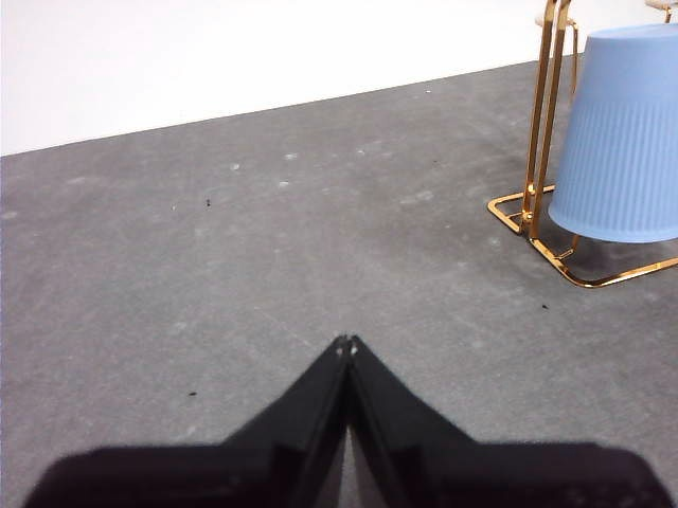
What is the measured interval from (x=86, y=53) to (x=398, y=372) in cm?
61.1

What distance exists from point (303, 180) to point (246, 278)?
0.552 feet

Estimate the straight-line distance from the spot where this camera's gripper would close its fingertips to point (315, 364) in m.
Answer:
0.02

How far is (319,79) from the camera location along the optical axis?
71.3 centimetres

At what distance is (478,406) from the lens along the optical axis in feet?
0.83

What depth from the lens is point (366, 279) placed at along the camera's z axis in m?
0.35

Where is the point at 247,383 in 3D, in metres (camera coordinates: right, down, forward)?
(-0.059, 0.076, 0.285)

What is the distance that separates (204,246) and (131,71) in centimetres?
37.8

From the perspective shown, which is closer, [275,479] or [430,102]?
[275,479]

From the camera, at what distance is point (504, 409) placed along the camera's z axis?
0.824 feet

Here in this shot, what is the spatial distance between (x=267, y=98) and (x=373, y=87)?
0.16m

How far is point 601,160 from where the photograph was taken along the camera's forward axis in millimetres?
272

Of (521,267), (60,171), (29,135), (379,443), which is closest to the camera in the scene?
(379,443)

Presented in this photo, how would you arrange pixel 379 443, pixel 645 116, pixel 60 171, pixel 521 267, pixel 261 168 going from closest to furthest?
pixel 379 443, pixel 645 116, pixel 521 267, pixel 261 168, pixel 60 171

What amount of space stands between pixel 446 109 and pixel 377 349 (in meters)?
0.43

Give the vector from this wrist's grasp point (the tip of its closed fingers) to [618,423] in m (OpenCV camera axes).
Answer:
(0.133, 0.056, 0.103)

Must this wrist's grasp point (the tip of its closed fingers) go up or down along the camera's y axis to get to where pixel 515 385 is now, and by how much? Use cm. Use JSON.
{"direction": "down", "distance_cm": 4.4}

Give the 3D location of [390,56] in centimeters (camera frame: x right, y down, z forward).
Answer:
(6.4, -29.4, 71.6)

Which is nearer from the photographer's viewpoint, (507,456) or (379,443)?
(507,456)

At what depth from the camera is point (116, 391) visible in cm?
29.1

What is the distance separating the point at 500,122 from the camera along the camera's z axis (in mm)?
571

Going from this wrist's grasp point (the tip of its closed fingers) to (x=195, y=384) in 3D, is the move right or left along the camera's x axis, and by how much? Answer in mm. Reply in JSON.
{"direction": "left", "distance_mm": 90}

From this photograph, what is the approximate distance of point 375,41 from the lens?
2.299 ft

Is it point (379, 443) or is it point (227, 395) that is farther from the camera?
point (227, 395)

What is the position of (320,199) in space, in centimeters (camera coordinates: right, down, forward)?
(-2.6, -5.4, 46.5)

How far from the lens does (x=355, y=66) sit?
71.3 centimetres

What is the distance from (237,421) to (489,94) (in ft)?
1.82
